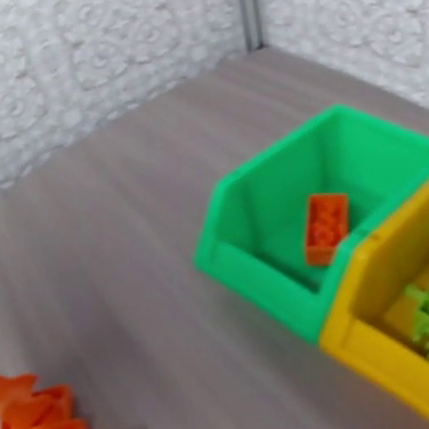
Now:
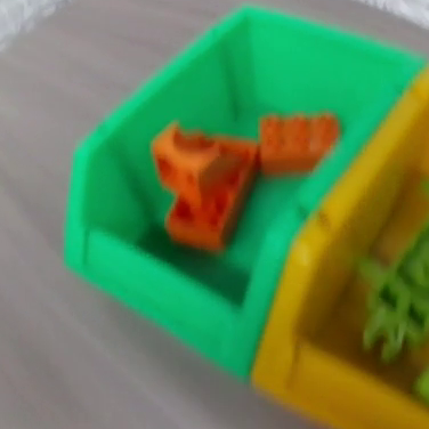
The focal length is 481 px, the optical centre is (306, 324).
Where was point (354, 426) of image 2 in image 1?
[383, 374]
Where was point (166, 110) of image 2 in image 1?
[278, 170]
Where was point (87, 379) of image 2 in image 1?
[195, 345]
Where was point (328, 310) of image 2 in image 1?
[375, 312]
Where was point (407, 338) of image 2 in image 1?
[428, 333]
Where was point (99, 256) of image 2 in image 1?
[223, 257]
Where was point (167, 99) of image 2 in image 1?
[280, 163]
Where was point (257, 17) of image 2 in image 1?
[344, 114]
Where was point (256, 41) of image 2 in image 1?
[343, 132]
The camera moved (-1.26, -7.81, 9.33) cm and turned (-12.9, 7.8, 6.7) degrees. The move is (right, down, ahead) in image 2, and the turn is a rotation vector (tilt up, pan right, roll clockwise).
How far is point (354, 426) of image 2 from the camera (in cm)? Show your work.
Match in image 1: (383, 374)
Lens distortion: small
Corrected for the turn = (383, 374) rotated by (12.9, -7.8, -6.7) degrees = (316, 260)
Disparity in y = 260 - 426 = -166 px
Pixels from centre = 260 - 324 = -64 px
Depth = (focal length × move down - pixels from centre × move ahead) / disparity = (481 × (-7.81) - (-64) × 9.33) / (-166) = (-3756.61 - (-597.12)) / (-166) = -3159.49 / (-166) = 19.0 cm
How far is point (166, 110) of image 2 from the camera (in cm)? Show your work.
Match in image 1: (278, 170)
Lens distortion: too large to triangulate
Depth by eye ≈ 22.7 cm
